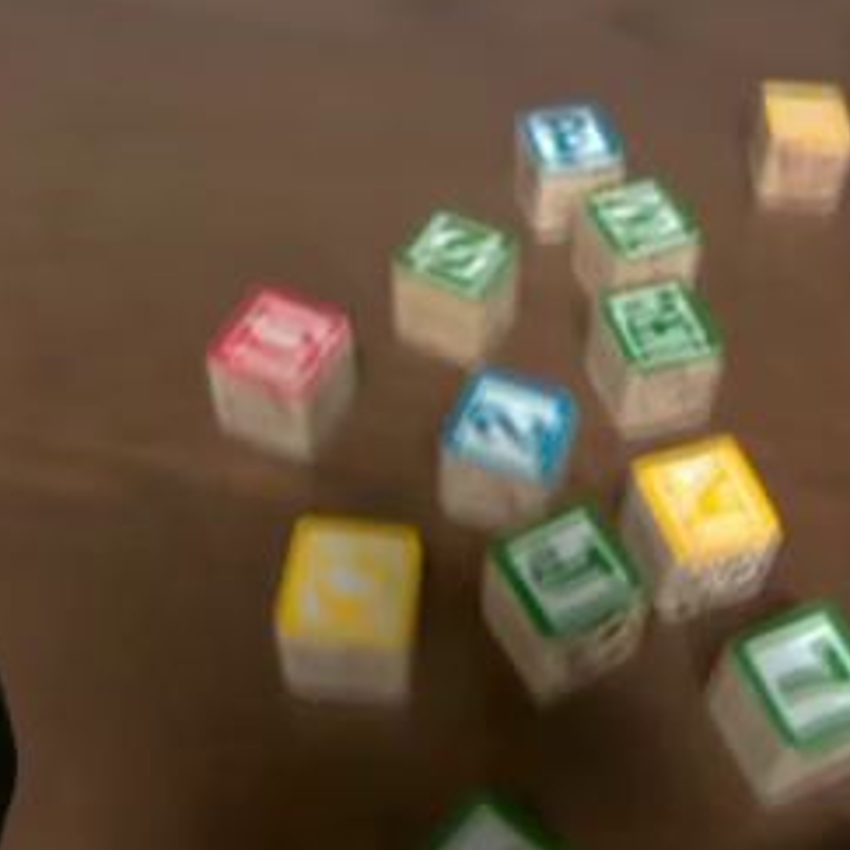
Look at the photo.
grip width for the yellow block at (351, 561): 3.1 centimeters.
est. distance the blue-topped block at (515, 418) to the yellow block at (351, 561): 6.0 centimeters.
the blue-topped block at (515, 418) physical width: 3.3 centimeters.
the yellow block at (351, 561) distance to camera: 27.2 centimeters.
